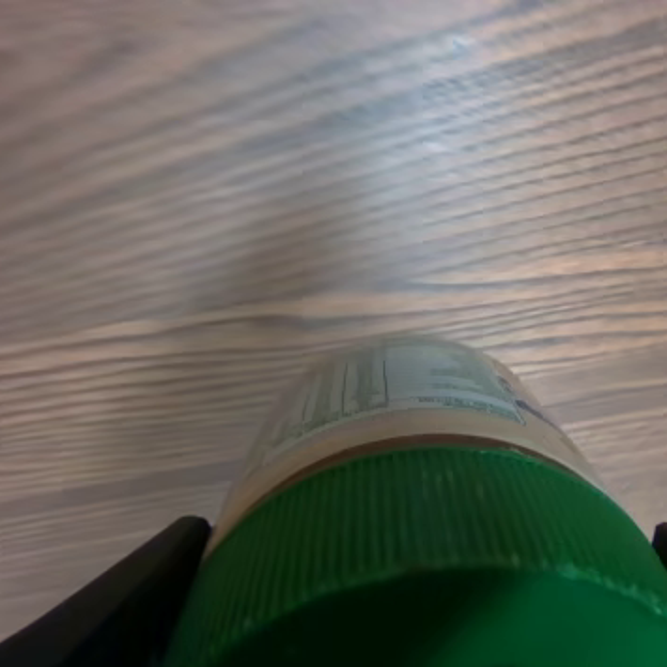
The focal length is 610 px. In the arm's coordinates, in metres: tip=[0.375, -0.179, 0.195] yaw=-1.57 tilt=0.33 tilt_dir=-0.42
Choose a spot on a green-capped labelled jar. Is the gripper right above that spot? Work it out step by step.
Green-capped labelled jar: pixel (419, 553)
Where the gripper would land: (364, 344)
Error right in the image ≈ -0.004 m
Error up in the image ≈ 0.018 m, ignoring height (the point only appears below the landing spot because of the viewpoint)
Image right, in the arm's axes = (cos(yaw), sin(yaw)) = (cos(-1.57), sin(-1.57)) = (0.001, -1.000)
Image up, in the arm's axes = (-sin(yaw), cos(yaw)) = (1.000, 0.001)
Move = error right × image right + error up × image up = -0.004 × (0.001, -1.000) + 0.018 × (1.000, 0.001) = (0.018, 0.004) m
New position = tip + move = (0.375, -0.179) + (0.018, 0.004) = (0.393, -0.175) m
Length of the move = √(0.018² + 0.004²) = 0.018 m
Lined up (within 0.02 m)? 0.018 < 0.02, so yes
